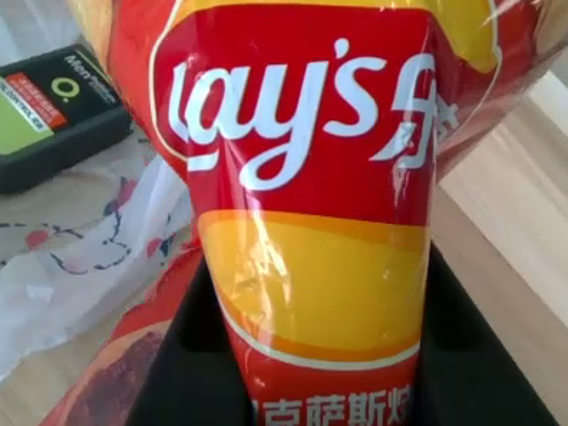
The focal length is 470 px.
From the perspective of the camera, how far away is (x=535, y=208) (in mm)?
406

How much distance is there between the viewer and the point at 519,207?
41.3 centimetres

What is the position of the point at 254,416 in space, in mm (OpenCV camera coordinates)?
(-5, 31, 71)

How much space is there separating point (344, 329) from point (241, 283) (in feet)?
0.054

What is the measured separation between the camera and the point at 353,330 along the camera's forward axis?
6.7 centimetres

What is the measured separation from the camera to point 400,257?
67mm

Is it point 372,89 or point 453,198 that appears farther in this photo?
point 453,198

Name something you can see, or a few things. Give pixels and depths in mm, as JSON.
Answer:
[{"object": "bottle", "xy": [32, 115], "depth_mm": 270}, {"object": "chips bag", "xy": [304, 244], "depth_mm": 65}]

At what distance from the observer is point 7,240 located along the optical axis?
10.19 inches

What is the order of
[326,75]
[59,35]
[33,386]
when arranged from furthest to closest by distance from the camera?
[59,35], [33,386], [326,75]

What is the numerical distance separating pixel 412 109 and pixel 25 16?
14.33 inches

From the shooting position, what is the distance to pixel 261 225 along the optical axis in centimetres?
6.6

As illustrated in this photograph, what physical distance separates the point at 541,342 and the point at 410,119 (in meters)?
0.468

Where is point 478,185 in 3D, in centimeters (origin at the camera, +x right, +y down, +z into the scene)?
(17.5, -2.4, 42.7)

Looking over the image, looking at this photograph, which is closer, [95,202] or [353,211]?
[353,211]

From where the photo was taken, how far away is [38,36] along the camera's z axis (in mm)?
335

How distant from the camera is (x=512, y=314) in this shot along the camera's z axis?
455 mm
